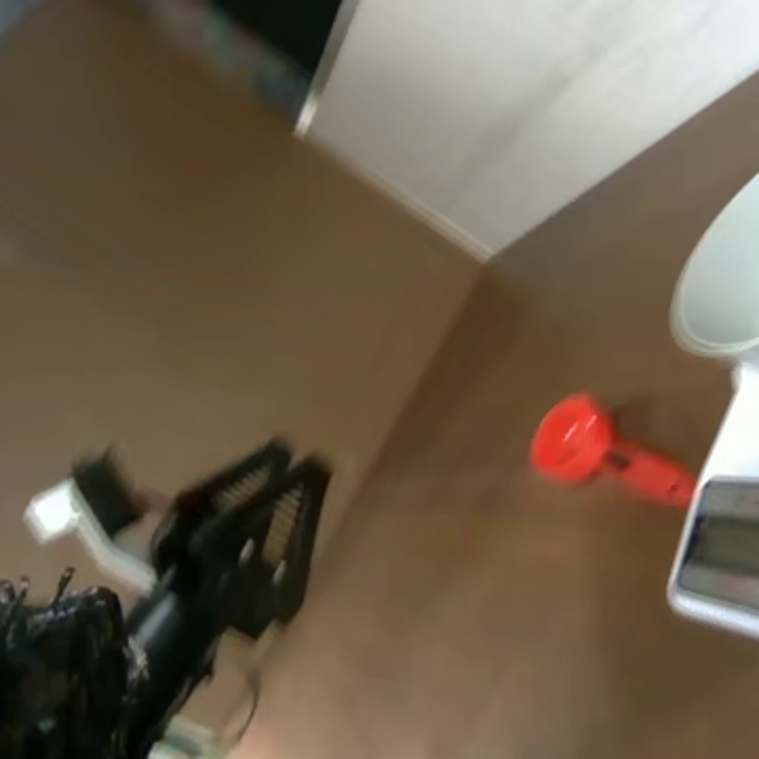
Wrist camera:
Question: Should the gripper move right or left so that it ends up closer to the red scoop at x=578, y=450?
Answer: Right

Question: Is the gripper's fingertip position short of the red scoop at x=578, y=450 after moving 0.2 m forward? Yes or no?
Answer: Yes

